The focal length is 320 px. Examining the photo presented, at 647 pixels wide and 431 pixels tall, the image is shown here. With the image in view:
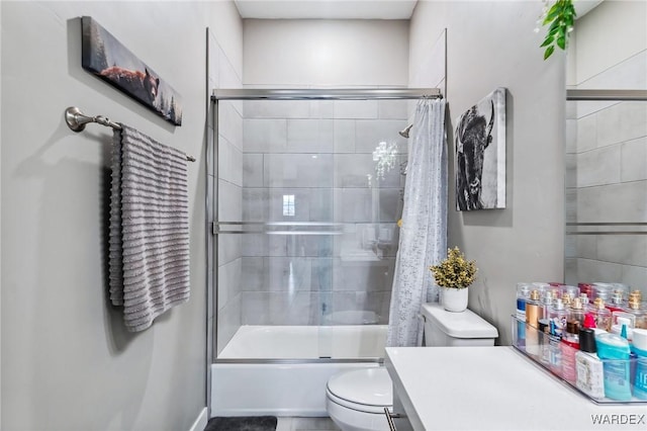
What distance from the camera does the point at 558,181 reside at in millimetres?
1002

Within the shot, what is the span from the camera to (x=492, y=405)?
703mm

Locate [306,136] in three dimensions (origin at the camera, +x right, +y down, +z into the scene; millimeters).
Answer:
(-115, -549, 2238)

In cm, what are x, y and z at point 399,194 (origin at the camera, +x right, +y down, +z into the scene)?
(52, -14, 220)

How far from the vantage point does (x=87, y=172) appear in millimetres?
939

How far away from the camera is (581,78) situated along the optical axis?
895 mm

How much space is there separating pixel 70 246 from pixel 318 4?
2.46 m

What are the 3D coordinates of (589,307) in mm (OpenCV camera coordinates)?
(686, 236, 834)

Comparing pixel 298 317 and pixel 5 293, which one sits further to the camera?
pixel 298 317

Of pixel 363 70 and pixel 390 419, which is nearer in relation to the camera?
pixel 390 419

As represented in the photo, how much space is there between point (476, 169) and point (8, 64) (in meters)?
1.56

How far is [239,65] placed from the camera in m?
2.63

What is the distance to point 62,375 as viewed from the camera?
842 mm

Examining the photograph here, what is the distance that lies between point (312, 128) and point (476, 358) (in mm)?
1715

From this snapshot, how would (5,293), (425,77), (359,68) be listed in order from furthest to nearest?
(359,68) > (425,77) > (5,293)

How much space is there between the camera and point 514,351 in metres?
1.01

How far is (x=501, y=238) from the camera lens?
1.31 m

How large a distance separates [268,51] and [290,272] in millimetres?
1845

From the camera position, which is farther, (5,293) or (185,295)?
(185,295)

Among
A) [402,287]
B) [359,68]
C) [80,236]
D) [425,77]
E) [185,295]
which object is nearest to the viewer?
[80,236]

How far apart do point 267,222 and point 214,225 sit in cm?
36

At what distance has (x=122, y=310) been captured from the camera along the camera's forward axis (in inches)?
42.9

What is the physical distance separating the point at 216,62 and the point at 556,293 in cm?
218
